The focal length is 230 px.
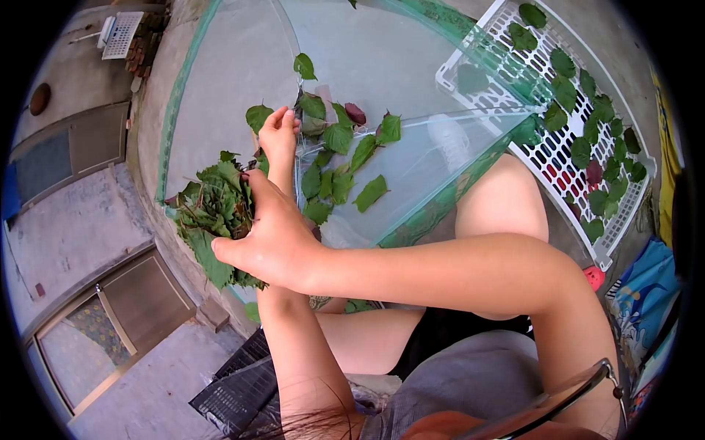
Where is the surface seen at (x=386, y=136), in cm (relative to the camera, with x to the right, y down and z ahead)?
(6.2, -14.4, 34.4)

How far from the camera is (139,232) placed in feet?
5.291

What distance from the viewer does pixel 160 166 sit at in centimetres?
41.9

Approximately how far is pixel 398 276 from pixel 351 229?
0.185 m

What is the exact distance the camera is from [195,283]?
1.751 meters

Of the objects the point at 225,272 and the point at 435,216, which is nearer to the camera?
the point at 225,272

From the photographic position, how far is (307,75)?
1.230 ft

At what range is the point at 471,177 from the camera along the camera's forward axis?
0.626ft

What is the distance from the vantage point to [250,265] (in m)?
0.163

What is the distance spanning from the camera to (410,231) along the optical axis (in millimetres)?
248

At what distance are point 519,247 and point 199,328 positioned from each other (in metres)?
2.204

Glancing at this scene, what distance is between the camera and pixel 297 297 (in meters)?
0.329

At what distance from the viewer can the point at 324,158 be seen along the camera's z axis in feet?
1.500

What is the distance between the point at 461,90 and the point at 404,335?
563mm

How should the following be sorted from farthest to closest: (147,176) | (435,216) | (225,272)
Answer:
1. (147,176)
2. (435,216)
3. (225,272)

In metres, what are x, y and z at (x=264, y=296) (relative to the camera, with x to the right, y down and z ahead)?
(-0.122, 0.106, 0.302)

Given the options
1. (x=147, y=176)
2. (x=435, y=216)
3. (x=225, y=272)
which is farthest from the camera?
(x=147, y=176)

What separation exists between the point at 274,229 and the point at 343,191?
245 millimetres

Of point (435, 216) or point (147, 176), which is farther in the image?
point (147, 176)

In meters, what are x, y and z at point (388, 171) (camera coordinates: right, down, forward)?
(0.057, -0.075, 0.312)

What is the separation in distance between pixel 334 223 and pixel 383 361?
1.143 ft

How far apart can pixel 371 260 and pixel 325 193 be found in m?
0.319
